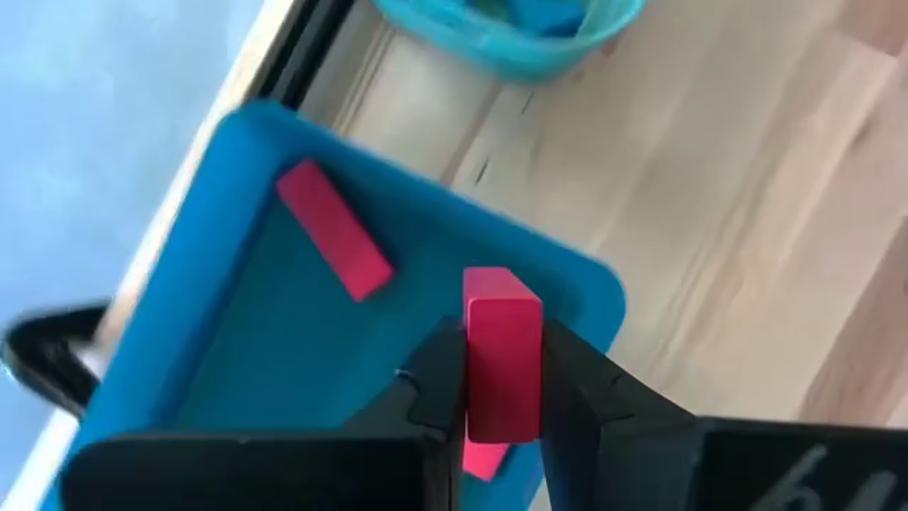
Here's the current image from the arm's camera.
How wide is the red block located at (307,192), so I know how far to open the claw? 2.5 centimetres
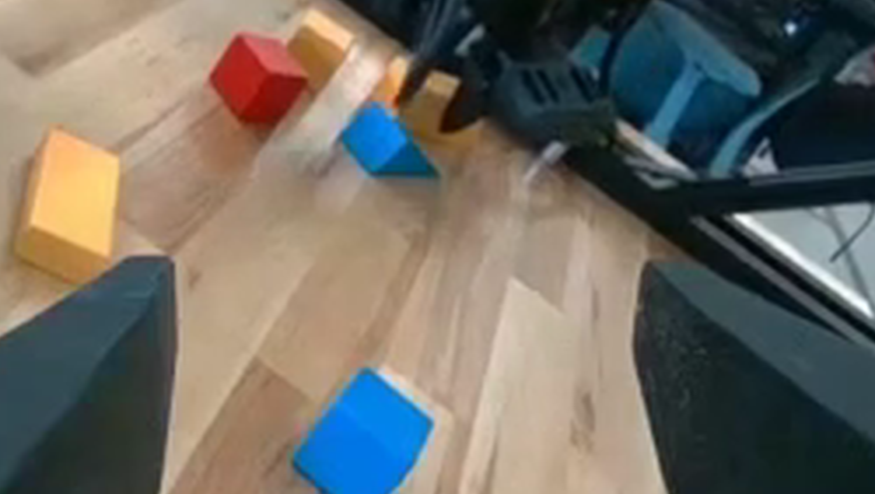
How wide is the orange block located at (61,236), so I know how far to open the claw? 3.0 centimetres
